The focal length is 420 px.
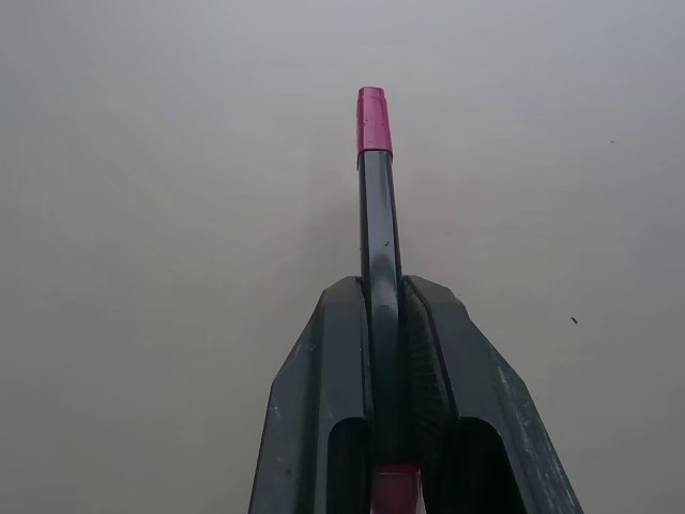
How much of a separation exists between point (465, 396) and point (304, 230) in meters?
0.078

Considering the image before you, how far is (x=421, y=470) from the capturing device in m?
0.072

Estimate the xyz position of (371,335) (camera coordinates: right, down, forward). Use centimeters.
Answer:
(0.5, 1.5, 8.2)

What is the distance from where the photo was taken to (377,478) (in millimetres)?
74

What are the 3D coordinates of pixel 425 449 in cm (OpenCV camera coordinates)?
(1.3, 3.1, 6.9)

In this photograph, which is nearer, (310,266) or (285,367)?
(285,367)

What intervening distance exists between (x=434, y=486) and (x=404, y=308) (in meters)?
0.032

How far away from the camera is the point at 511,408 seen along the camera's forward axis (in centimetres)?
6.1

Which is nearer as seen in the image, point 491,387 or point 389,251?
point 491,387

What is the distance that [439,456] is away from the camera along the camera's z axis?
0.063 meters

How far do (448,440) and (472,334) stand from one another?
0.018m

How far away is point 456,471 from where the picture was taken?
0.203 feet

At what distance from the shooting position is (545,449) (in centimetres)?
5.7

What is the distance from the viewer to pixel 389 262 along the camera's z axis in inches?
3.62

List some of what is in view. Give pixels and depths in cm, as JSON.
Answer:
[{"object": "marker", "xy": [378, 247], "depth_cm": 9.4}]

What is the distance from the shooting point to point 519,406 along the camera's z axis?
6.2 centimetres

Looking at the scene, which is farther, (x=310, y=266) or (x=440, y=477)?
(x=310, y=266)
